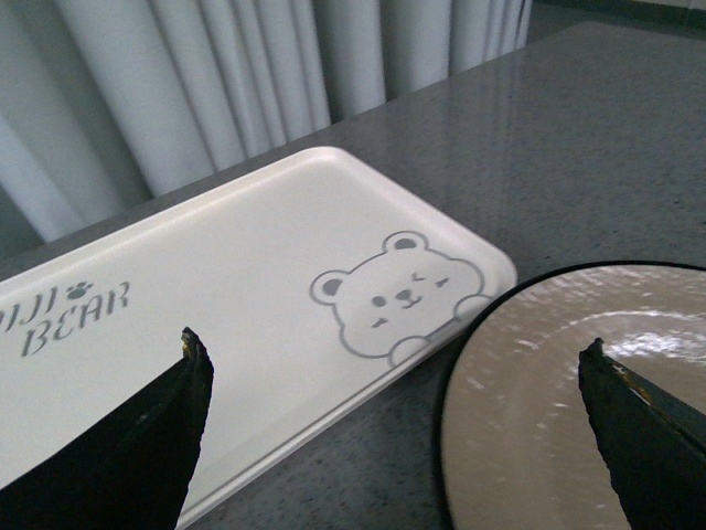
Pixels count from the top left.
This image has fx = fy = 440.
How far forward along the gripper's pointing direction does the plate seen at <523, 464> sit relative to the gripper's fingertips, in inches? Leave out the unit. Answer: 2.0
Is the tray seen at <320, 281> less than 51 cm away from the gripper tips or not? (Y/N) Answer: Y
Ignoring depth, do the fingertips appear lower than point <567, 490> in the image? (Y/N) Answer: N
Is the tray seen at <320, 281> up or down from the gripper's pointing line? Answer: down
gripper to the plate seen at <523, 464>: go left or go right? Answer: right
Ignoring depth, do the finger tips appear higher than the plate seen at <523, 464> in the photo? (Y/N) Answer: Y
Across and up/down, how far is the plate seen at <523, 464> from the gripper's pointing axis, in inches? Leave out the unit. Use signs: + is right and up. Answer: (2.7, -4.1)
